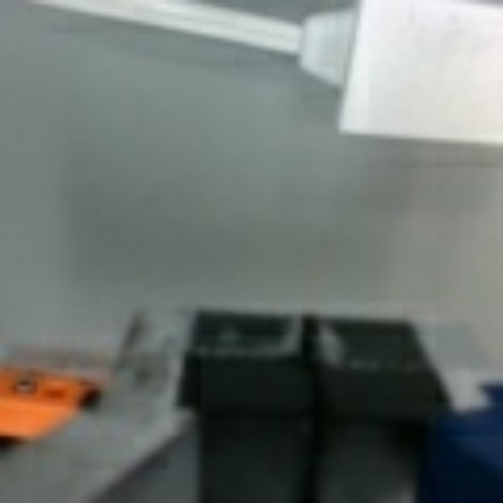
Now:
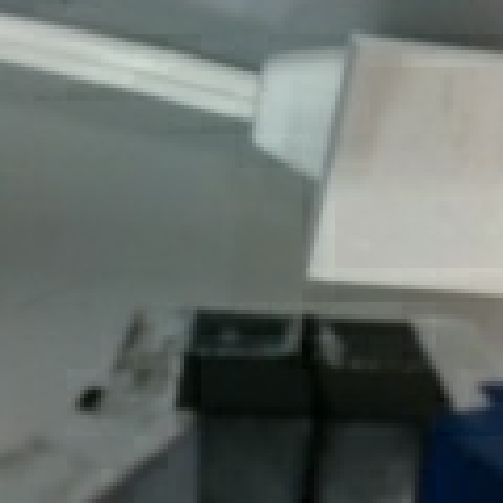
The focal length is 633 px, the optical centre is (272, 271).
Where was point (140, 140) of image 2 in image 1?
[226, 79]
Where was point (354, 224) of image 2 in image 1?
[367, 97]
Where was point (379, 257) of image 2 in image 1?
[382, 118]
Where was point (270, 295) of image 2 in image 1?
[308, 183]
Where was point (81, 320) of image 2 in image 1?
[182, 210]
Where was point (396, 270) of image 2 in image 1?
[392, 126]
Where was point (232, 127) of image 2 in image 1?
[284, 68]
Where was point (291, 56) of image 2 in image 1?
[322, 16]
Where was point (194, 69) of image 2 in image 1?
[266, 25]
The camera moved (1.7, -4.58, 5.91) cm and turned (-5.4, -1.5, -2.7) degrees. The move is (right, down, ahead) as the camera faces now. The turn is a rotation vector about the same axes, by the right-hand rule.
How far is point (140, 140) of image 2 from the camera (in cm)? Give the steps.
In image 1: (226, 79)
Lens distortion: small
Without the rotation = (226, 79) rotated by (5.4, 1.5, 2.7) degrees = (252, 10)
Shift in y = 10 - 140 = -130 px
Pixels from centre = 10 - 271 = -261 px
Depth = (focal length * move down - pixels from centre * move ahead) / shift = (633 * (-4.58) - (-261) * 5.91) / (-130) = (-2899.14 - (-1542.51)) / (-130) = -1356.63 / (-130) = 10.4 cm
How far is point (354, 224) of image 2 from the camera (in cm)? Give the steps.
In image 1: (367, 97)
Lens distortion: small
Without the rotation = (367, 97) rotated by (5.4, 1.5, 2.7) degrees = (397, 35)
Shift in y = 35 - 224 = -189 px
Pixels from centre = 35 - 271 = -236 px
Depth = (focal length * move down - pixels from centre * move ahead) / shift = (633 * (-4.58) - (-236) * 5.91) / (-189) = (-2899.14 - (-1394.76)) / (-189) = -1504.38 / (-189) = 8.0 cm
